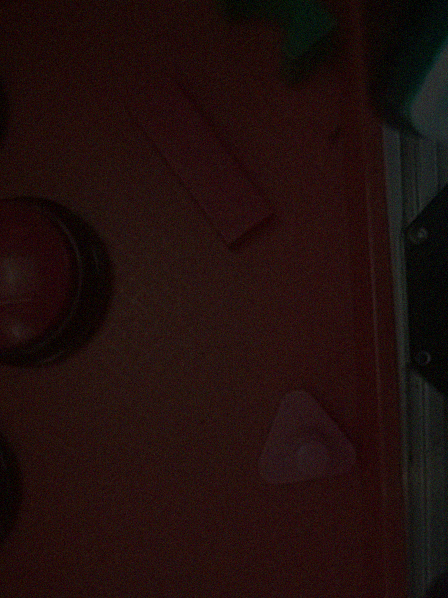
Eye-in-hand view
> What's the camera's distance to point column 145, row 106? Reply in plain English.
The camera sees point column 145, row 106 at a depth of 29 centimetres.
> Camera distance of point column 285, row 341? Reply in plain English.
Point column 285, row 341 has a depth from the camera of 28 centimetres.
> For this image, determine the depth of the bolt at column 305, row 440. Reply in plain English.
The bolt at column 305, row 440 appears at a camera distance of 26 centimetres.
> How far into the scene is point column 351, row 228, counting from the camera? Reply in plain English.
From the lens, point column 351, row 228 is about 28 centimetres away.
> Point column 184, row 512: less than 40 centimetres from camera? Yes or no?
Yes
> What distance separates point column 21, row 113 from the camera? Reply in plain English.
Point column 21, row 113 appears at a camera distance of 31 centimetres.
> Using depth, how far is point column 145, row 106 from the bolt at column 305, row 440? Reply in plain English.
The distance separating point column 145, row 106 and the bolt at column 305, row 440 is roughly 19 centimetres.
